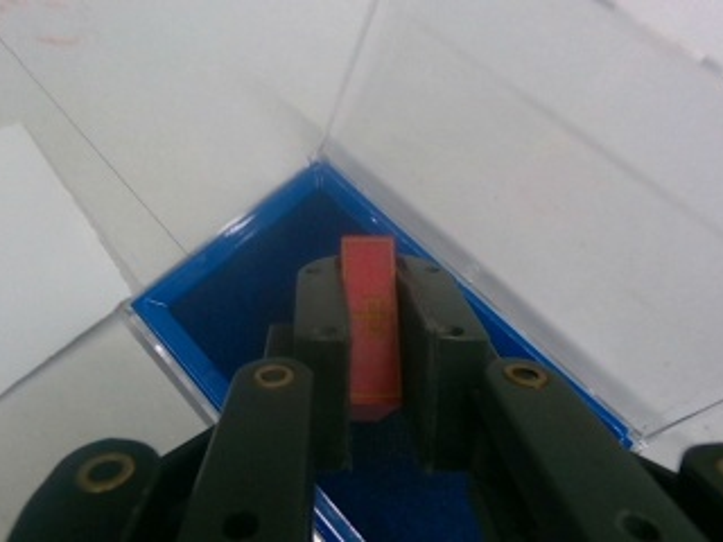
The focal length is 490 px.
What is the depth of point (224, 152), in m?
0.198
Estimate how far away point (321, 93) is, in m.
0.211
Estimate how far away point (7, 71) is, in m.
0.215
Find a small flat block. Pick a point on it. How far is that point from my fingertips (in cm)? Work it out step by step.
Where the fingertips would meet: at (363, 299), depth ≈ 11.2 cm
Small flat block: at (371, 324), depth ≈ 9.4 cm
Ahead = object depth - fingertip depth = 9.4 - 11.2 = -1.8 cm
Right of the fingertips ≈ 0.0 cm
Down from the fingertips ≈ 0.4 cm
Straight-line distance = √(ahead² + right² + down²) = √((-1.8)² + 0.0² + 0.4²) = 1.8 cm
